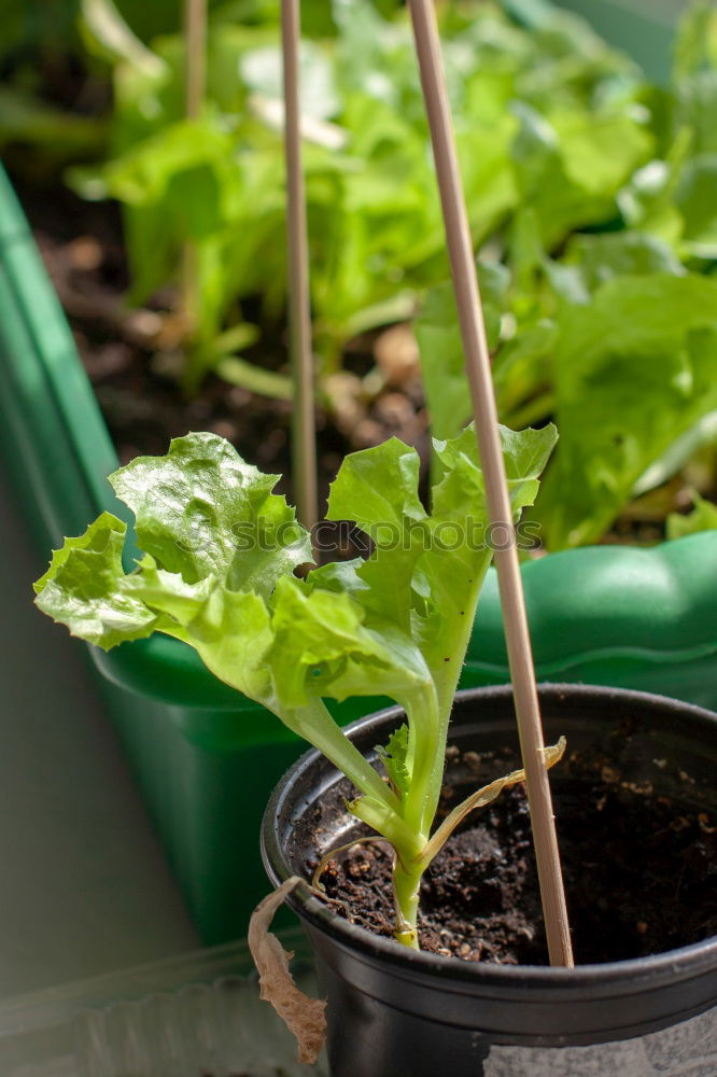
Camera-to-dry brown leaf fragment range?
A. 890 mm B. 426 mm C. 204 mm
B
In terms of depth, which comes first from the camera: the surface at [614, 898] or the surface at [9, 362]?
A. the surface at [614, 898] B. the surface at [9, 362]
A
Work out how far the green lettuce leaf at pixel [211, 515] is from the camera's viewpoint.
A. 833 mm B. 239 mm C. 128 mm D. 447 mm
D
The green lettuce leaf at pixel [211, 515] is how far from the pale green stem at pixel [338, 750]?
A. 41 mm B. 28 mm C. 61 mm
C
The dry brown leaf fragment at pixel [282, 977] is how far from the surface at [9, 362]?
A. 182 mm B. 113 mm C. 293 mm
C
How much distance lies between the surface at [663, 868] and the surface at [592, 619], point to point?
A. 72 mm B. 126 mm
A
